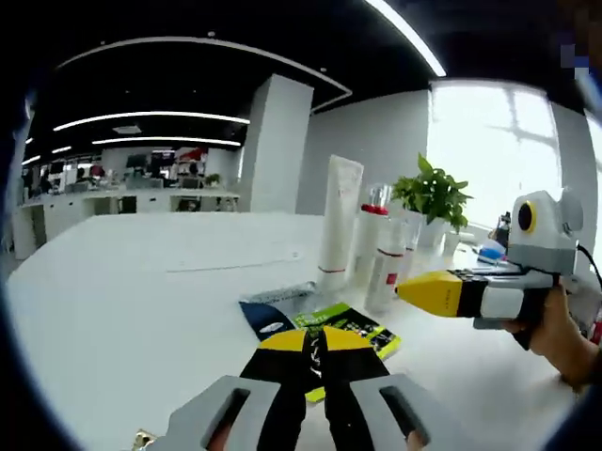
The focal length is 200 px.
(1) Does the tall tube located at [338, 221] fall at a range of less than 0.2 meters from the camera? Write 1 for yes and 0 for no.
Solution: 0
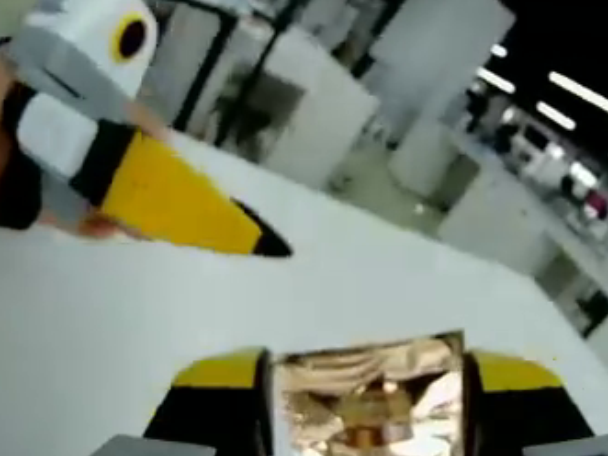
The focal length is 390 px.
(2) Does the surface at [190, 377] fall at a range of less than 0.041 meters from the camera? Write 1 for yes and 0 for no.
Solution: 0
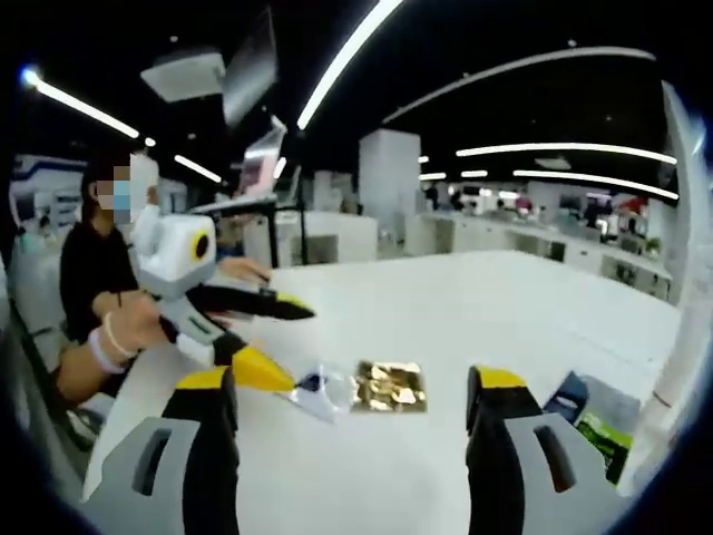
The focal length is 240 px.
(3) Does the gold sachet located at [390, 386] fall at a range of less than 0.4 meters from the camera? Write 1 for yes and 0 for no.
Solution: 1
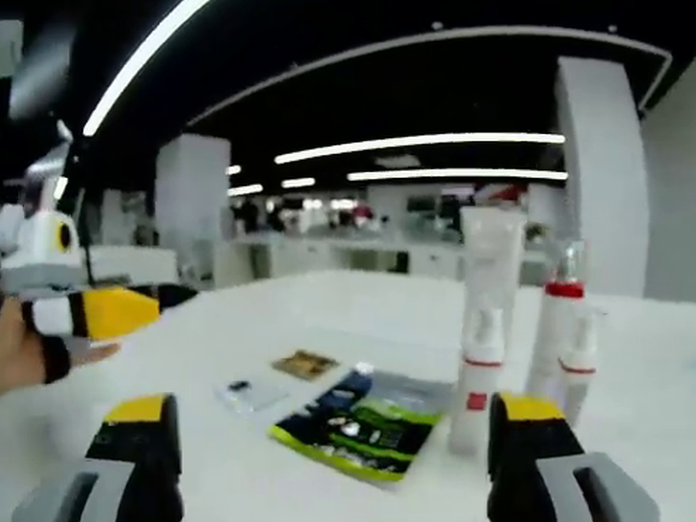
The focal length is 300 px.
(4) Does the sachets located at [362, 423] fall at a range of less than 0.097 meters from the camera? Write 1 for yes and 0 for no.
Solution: 0
